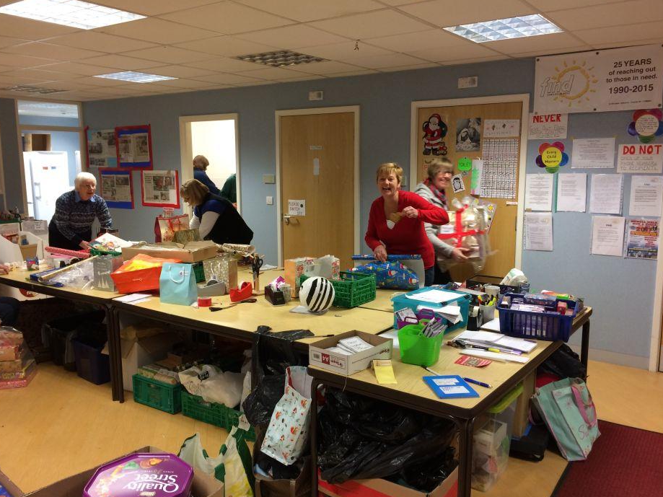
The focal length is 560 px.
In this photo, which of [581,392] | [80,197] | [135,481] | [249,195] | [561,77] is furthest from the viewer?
[249,195]

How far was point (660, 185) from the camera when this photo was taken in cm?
409

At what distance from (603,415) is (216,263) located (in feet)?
8.49

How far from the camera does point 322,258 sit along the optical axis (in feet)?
11.0

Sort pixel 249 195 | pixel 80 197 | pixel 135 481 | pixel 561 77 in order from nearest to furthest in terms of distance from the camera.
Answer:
pixel 135 481
pixel 561 77
pixel 80 197
pixel 249 195

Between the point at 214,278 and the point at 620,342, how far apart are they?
10.4ft

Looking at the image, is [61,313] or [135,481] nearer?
[135,481]

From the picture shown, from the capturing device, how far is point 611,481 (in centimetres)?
269

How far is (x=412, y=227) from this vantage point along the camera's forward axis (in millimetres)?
3750

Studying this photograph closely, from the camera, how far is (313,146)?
19.3ft

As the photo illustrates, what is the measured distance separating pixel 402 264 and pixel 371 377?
1.52 metres

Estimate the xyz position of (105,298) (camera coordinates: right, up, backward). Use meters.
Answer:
(-1.41, -0.31, -3.49)

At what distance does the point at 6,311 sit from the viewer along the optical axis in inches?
156

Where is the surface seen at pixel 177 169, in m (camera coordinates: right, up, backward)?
(-1.97, 1.01, -7.13)

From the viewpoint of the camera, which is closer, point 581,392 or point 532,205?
point 581,392

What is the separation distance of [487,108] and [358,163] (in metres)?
1.38

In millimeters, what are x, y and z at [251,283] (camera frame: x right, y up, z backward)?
(-504, -223, -3513)

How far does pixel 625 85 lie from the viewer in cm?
411

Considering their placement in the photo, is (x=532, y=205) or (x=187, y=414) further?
(x=532, y=205)

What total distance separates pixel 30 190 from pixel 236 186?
517 cm

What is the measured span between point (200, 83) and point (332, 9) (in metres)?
3.23

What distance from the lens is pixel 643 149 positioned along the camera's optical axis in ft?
13.5

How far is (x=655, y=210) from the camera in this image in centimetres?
413
